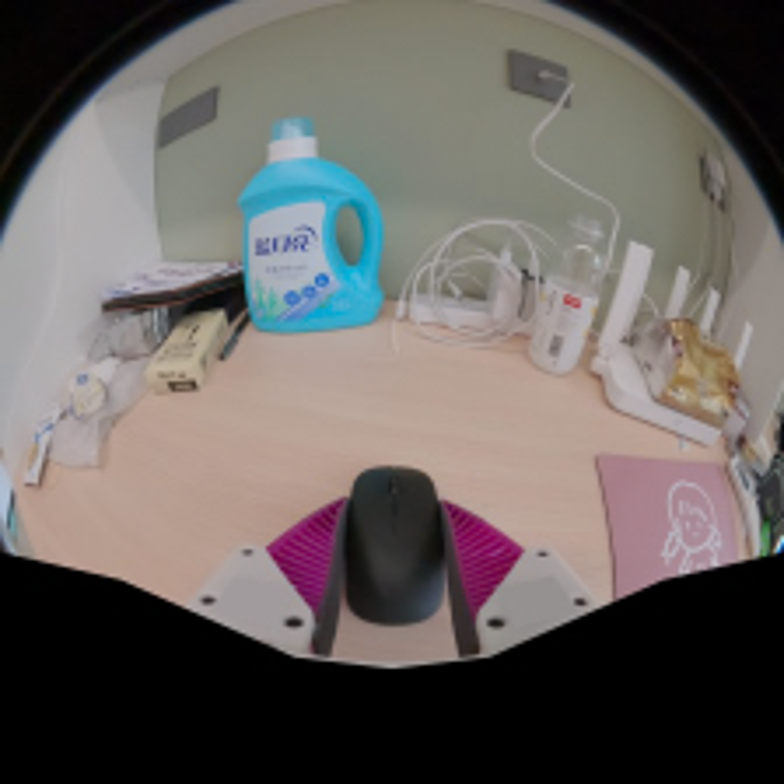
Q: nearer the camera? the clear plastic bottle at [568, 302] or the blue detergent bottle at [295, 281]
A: clear plastic bottle
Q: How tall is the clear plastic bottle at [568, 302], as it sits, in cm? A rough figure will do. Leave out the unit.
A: 17
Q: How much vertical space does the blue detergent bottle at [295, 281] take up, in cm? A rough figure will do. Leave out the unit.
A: 24
